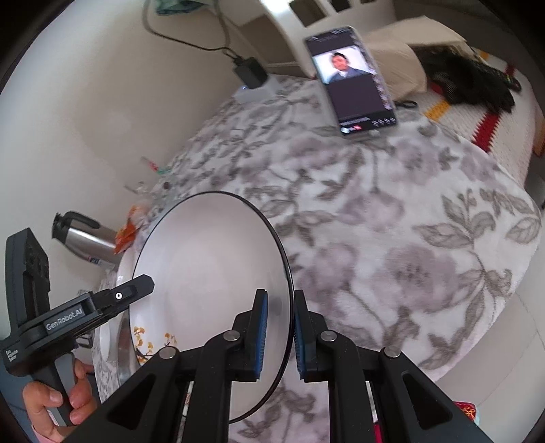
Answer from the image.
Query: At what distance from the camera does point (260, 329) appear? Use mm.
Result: about 85 millimeters
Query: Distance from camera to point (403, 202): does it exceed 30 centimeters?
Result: no
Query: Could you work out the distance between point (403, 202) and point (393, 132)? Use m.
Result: about 0.096 meters
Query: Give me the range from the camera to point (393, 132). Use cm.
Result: about 19.4 centimeters
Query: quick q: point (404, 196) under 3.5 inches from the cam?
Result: no
